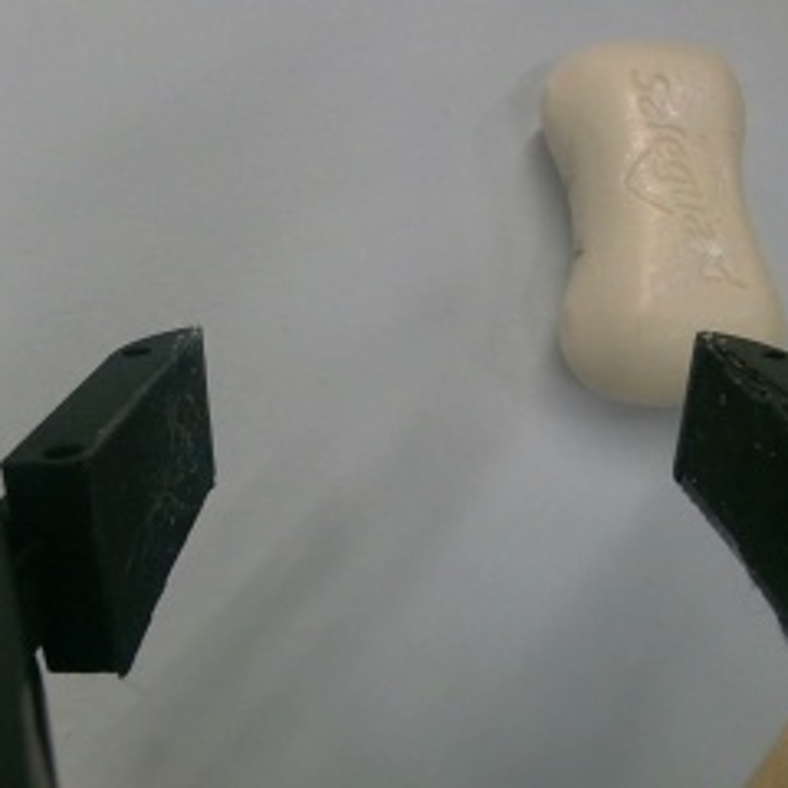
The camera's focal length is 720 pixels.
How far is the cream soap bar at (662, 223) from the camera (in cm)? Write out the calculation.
Physical span ≈ 3.9 cm
Endpoints: (573, 231), (750, 217)
Span in pixels = √((750 − 573)² + (231 − 217)²) = 178 px
Distance from the camera = focal length × physical span / span in pixels = 720 × 3.9 / 178 = 15.8 cm
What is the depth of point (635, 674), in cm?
15.7
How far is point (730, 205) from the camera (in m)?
0.160
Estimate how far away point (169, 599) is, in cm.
15.4
